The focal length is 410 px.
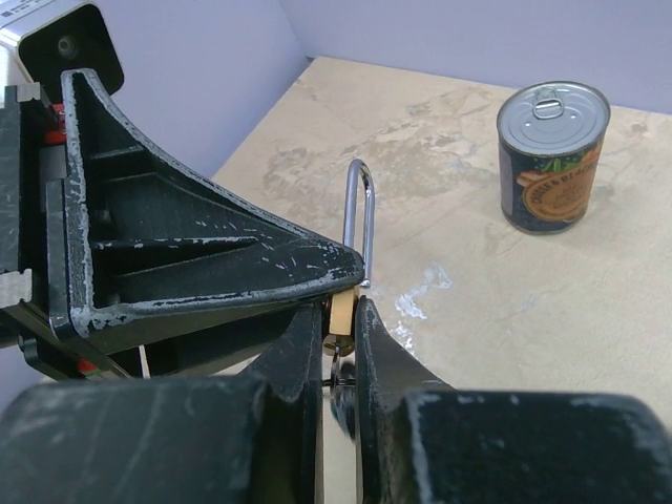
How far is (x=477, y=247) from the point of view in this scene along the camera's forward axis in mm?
386

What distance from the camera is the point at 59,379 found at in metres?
0.114

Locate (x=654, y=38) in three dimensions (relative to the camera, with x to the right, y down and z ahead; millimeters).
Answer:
(262, -186, 345)

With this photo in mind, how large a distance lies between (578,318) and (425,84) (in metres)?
0.338

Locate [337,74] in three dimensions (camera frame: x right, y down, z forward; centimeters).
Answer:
(-1.0, -26.4, 59.0)

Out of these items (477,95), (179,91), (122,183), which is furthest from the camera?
(179,91)

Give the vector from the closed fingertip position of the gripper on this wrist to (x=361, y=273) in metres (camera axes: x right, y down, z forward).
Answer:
(0.007, -0.013, -0.012)

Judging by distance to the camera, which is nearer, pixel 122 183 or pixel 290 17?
pixel 122 183

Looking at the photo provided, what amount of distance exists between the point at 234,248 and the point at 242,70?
527 millimetres

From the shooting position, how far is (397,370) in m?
0.084

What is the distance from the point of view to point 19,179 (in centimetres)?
11.6

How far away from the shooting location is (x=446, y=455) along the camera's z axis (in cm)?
3.6

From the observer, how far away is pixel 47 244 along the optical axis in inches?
4.25

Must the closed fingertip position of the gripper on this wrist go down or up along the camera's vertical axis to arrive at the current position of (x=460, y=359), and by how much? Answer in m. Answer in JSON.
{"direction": "down", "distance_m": 0.066}

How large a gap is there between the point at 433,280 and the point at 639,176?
0.206 metres

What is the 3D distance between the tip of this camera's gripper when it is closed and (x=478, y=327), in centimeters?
23.5

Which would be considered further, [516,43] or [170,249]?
[516,43]

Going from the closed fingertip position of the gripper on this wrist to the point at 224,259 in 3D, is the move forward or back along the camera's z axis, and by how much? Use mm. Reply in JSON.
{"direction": "back", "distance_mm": 21}

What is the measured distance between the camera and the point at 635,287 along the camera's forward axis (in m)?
0.323

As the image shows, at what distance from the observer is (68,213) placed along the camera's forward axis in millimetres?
112

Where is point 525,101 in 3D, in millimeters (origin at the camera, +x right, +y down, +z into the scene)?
(139, -121, 314)

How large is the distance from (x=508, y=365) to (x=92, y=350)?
30.2 cm

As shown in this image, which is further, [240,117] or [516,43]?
[240,117]

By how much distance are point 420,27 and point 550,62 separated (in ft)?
0.503

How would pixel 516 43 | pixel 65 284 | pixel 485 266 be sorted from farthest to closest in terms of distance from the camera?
pixel 516 43, pixel 485 266, pixel 65 284

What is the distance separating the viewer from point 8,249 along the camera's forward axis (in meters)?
0.103

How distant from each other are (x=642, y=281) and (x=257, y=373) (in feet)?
1.148
